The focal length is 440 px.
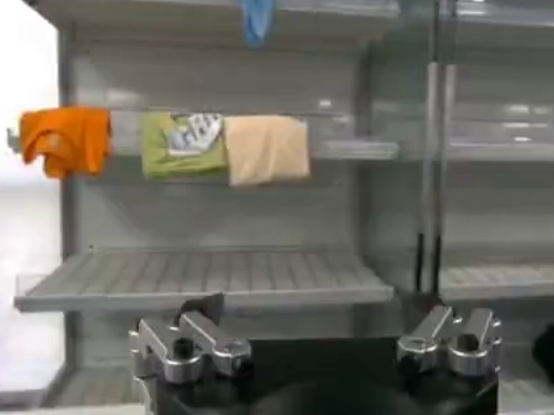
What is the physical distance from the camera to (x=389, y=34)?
1.16 meters

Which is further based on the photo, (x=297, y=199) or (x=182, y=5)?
(x=297, y=199)

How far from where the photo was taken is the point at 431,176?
93.5 centimetres

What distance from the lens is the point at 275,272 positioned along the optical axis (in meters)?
1.19

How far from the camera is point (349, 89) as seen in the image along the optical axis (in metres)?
1.41

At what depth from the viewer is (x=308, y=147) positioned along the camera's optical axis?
102.9 centimetres

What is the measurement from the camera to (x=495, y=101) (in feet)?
4.74

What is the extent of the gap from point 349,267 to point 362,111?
510 mm

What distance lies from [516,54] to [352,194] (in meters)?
0.73

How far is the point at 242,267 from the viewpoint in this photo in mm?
1232

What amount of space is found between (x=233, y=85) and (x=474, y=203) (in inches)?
35.55

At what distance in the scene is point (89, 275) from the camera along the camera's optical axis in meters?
1.16

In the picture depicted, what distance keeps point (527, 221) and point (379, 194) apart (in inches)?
25.36

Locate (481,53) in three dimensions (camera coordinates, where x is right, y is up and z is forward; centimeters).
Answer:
(68.0, 51.4, 140.1)

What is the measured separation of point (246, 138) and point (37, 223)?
995mm

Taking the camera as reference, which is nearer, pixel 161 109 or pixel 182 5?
pixel 182 5

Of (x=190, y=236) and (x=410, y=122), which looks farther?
(x=190, y=236)

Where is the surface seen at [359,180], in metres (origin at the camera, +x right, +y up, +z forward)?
(0.270, 0.089, 1.400)

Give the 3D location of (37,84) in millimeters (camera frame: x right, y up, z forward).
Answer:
(-813, 419, 1515)

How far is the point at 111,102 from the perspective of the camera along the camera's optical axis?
1366 mm

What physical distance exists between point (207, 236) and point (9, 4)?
3.327 feet
